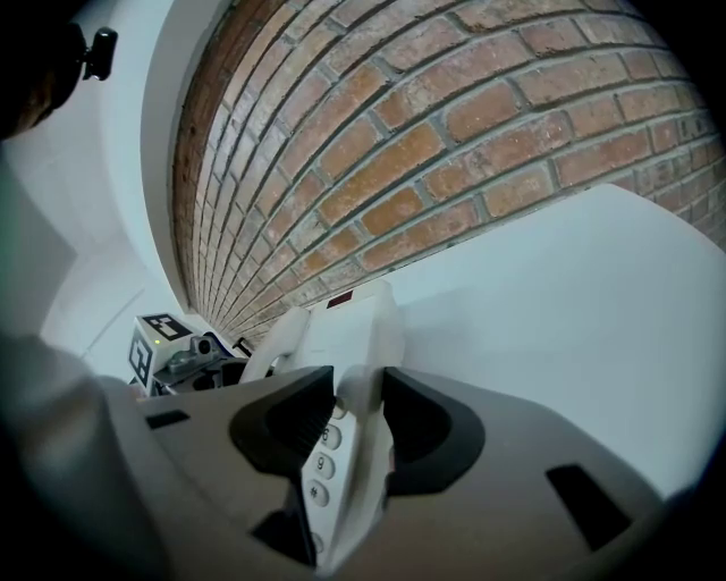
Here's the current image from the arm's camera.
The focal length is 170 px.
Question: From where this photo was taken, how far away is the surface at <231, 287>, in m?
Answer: Roughly 0.685 m.

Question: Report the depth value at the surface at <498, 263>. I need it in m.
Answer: About 0.194 m.

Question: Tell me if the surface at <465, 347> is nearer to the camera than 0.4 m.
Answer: Yes

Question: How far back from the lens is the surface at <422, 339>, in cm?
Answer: Around 23.9 cm.

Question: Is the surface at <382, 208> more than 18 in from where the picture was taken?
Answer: No

